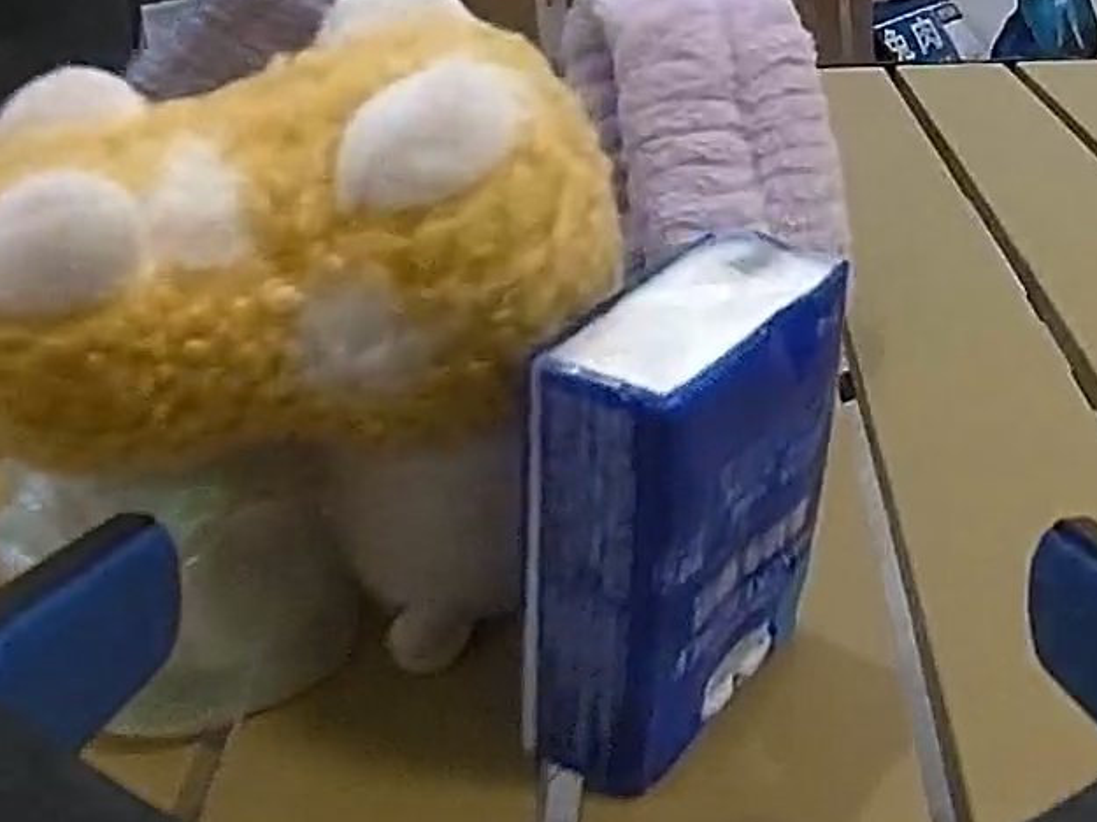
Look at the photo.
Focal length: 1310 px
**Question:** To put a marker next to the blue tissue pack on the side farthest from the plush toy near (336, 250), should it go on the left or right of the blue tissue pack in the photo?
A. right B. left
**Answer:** A. right

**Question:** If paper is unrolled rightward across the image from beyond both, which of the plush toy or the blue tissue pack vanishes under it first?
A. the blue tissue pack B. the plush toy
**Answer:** B. the plush toy

